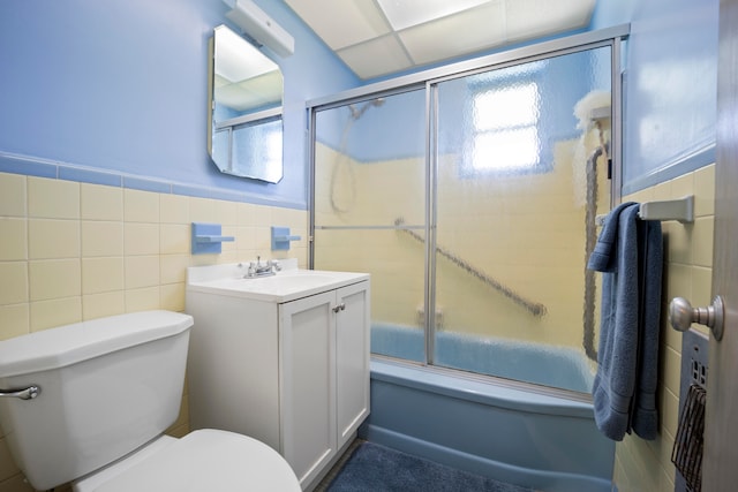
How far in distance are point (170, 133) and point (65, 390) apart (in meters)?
0.91

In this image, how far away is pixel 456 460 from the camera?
137 cm

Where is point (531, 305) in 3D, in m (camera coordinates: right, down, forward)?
(0.80, 0.30, 1.47)

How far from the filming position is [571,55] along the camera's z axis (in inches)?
53.6

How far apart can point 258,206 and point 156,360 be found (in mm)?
860

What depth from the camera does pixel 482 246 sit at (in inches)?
61.2

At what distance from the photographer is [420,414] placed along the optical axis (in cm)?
145

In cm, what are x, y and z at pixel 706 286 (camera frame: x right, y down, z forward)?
(70, 8, 62)

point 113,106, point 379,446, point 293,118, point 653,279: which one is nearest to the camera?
point 653,279

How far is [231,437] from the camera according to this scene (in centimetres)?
90

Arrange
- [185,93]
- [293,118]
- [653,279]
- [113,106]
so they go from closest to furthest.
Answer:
[653,279], [113,106], [185,93], [293,118]

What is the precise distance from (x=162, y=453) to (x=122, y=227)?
28.3 inches

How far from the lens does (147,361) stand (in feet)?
2.82

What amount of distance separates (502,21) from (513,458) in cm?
238

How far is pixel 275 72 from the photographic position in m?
1.62

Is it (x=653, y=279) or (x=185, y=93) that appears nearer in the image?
(x=653, y=279)

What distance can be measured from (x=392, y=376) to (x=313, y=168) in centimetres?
134

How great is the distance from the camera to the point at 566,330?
1.42m

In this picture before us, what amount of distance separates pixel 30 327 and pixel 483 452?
1.69 m

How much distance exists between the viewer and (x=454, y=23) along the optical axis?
1858 millimetres

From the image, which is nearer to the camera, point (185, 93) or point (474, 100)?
point (185, 93)

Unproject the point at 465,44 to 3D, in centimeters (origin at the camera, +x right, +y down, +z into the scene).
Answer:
(67, -140, 206)

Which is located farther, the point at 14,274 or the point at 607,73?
the point at 607,73
